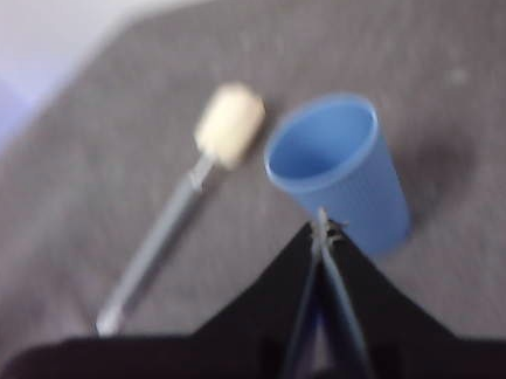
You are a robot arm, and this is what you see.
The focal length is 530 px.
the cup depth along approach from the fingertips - 26cm
